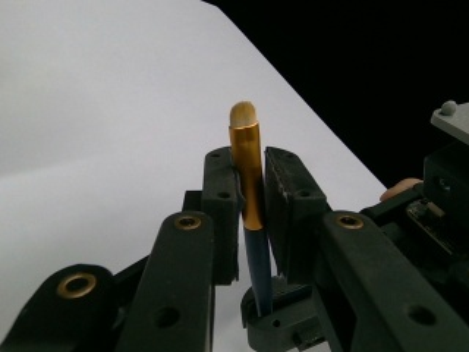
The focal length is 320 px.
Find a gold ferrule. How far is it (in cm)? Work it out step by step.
Position in the image: (245, 135)
Endpoints: (244, 127), (253, 230)
Span in the image = sqrt((253 - 244)**2 + (230 - 127)**2) = 103 px
Real span ~ 3.3 cm
Depth = focal length * real span / span in the image = 320 * 3.3 / 103 = 10.3 cm
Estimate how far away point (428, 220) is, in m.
0.157
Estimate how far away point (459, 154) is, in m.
0.136
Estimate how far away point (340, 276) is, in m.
0.063
